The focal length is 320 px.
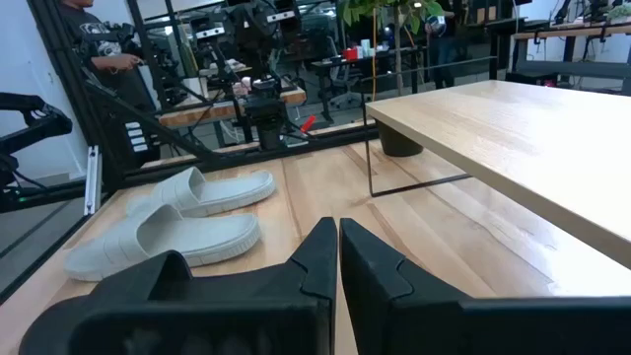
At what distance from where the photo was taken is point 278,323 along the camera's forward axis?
36mm

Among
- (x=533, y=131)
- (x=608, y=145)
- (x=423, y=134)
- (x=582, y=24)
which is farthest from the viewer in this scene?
(x=582, y=24)

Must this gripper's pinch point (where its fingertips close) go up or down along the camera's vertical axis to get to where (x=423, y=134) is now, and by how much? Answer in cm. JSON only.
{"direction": "up", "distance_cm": 5.6}

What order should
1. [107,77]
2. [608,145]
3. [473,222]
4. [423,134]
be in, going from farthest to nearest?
[107,77] → [473,222] → [423,134] → [608,145]

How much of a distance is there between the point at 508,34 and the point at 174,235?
4.885 metres

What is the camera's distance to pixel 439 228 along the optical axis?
0.403 meters

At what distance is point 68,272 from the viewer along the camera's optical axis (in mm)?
403

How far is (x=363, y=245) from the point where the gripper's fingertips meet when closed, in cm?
2.7

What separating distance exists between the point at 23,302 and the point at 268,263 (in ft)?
1.002

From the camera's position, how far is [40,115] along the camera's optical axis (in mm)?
1281

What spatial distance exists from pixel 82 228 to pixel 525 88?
0.721 m

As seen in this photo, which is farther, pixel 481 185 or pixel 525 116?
pixel 481 185

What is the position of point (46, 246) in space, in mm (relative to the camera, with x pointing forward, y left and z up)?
(517, 436, -114)

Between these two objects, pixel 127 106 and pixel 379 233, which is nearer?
pixel 379 233

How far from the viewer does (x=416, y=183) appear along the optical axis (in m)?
0.528

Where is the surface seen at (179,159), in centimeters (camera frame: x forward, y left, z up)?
(80.0, 33.5, 4.2)

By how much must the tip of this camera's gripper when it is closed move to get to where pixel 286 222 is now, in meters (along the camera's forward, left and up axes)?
(0.366, 0.051, -0.050)

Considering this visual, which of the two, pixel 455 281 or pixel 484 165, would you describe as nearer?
pixel 484 165

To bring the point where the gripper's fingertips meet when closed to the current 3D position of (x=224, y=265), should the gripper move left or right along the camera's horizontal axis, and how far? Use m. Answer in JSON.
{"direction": "left", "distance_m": 0.122}

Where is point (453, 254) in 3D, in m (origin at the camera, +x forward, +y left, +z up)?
(0.352, -0.153, -0.087)

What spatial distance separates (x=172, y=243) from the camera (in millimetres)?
418

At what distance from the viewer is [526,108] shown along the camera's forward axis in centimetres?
30.8

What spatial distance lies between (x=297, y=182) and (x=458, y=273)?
346 mm

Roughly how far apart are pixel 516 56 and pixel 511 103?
4095 mm

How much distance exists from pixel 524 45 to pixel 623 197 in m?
4.281

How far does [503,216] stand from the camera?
40.5 centimetres

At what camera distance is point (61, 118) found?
52.12 inches
